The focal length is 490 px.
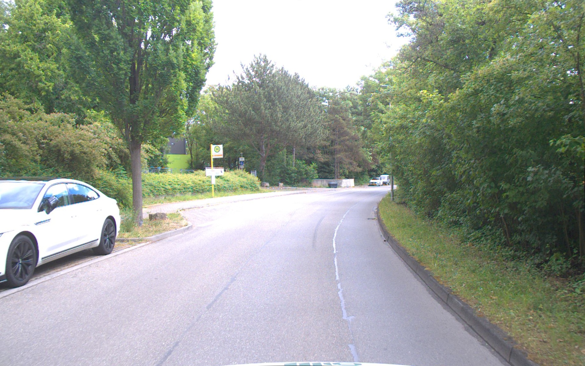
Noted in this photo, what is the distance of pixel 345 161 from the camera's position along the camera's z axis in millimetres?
69576

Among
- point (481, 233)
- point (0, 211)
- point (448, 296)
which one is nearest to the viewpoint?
point (448, 296)

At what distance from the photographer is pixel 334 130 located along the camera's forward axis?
71590mm

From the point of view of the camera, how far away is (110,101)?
12.9 metres

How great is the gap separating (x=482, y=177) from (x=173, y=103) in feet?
28.5

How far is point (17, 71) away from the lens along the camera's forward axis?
21.0 meters

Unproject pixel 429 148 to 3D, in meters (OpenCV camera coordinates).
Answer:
(3.69, -0.85, 13.76)

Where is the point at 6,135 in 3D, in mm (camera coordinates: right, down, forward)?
(-7630, -1106, 12911)

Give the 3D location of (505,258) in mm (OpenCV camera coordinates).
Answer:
(3595, 1300, 8517)

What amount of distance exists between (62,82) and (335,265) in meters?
17.6

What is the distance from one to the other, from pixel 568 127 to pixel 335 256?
188 inches

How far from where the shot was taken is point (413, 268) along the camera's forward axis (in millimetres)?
8822

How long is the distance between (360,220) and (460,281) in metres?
11.4

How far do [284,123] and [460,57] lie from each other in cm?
4478

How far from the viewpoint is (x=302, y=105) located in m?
59.7

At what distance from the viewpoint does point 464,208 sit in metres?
11.3

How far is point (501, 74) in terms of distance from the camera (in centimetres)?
716

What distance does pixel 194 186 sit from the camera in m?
32.6

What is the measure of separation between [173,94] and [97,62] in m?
1.93

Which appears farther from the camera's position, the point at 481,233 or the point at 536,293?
the point at 481,233

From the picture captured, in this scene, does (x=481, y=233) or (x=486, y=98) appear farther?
(x=481, y=233)

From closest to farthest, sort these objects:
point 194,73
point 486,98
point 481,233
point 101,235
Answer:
point 486,98
point 101,235
point 481,233
point 194,73

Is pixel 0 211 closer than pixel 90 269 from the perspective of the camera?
Yes
